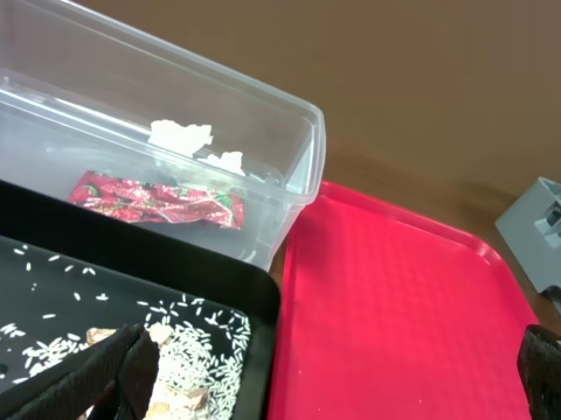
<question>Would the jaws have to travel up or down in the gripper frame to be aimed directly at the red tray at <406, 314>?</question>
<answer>Down.</answer>
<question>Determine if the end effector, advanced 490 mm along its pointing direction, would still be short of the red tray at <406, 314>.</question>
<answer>Nope.</answer>
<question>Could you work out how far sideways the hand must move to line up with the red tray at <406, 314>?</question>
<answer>Right 66 mm.</answer>
